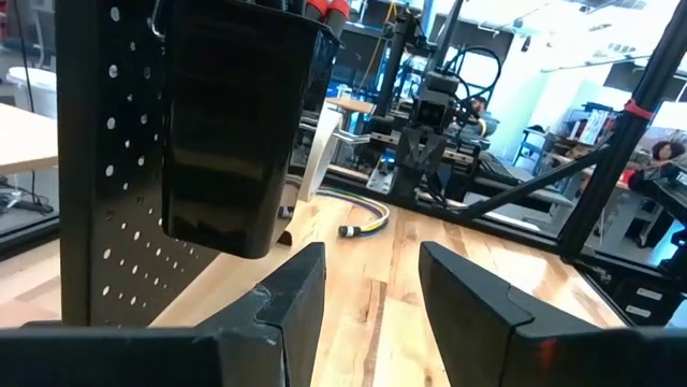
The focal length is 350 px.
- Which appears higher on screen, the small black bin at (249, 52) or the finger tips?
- The small black bin at (249, 52) is higher in the picture.
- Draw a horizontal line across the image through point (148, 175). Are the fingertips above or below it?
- In the image, the fingertips are below point (148, 175).
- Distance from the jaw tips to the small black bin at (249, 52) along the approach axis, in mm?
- That'd be 82 mm.
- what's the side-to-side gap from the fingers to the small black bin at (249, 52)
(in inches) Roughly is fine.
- I'd say 2 in left.
